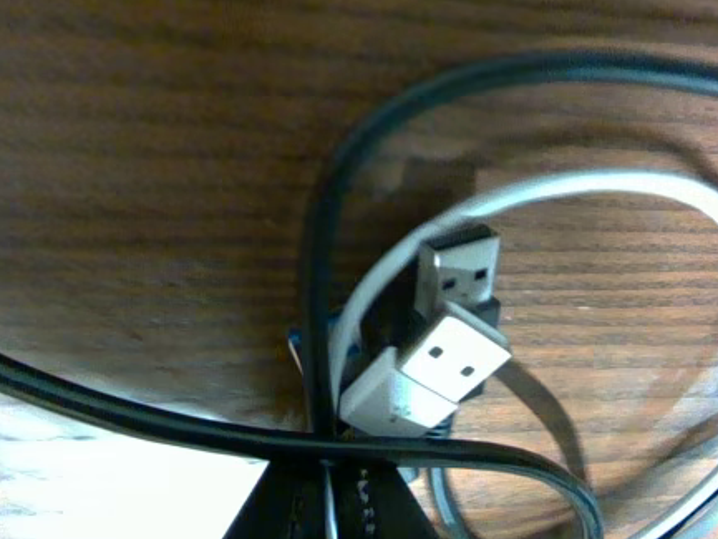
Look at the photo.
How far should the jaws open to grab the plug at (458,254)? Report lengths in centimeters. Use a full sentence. The estimated width of the plug at (458,254) is 1.2 centimeters.
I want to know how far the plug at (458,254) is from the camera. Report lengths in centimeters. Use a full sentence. From the lens, the plug at (458,254) is about 8.1 centimeters away.
